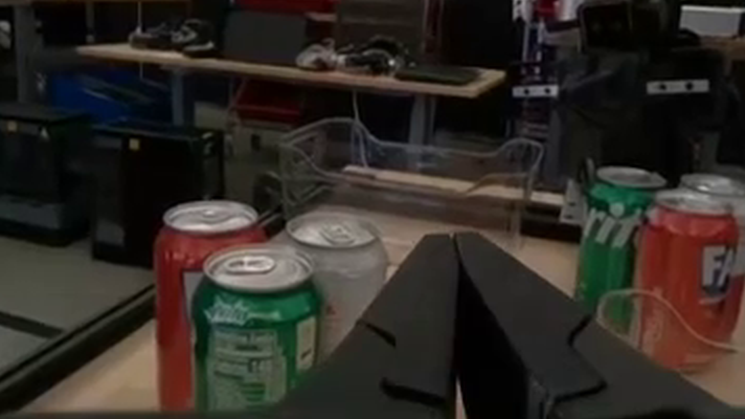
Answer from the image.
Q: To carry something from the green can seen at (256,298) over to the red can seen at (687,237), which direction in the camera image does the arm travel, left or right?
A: Right
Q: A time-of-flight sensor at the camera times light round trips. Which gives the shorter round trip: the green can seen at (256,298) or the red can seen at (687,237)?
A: The green can
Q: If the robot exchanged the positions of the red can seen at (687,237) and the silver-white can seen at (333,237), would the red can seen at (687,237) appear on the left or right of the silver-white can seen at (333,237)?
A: Left
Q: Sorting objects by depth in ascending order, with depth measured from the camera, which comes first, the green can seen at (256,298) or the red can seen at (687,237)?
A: The green can
